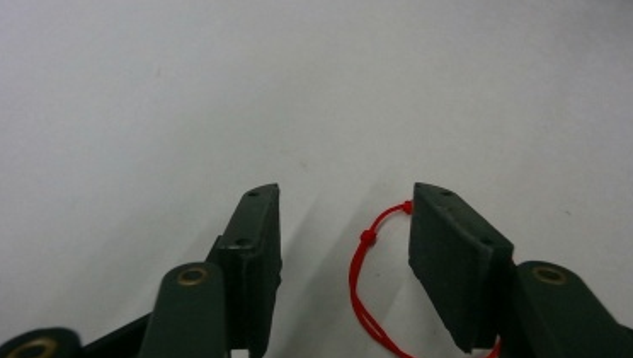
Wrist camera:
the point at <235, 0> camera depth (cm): 18
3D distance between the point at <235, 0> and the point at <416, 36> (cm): 9
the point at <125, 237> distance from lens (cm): 12
